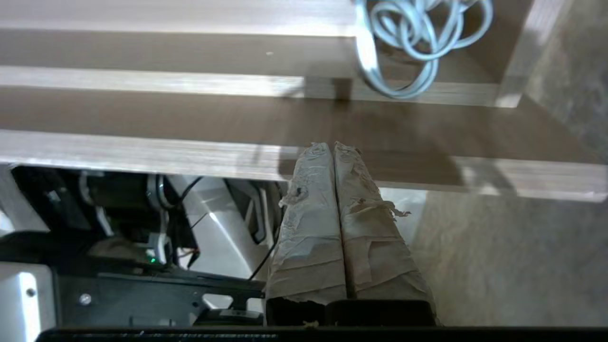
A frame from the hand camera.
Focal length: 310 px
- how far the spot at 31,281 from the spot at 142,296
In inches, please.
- 5.1 inches
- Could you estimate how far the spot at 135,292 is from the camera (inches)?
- 13.9 inches
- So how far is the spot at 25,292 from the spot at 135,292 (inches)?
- 5.0 inches
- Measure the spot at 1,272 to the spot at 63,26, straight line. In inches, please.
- 11.3 inches
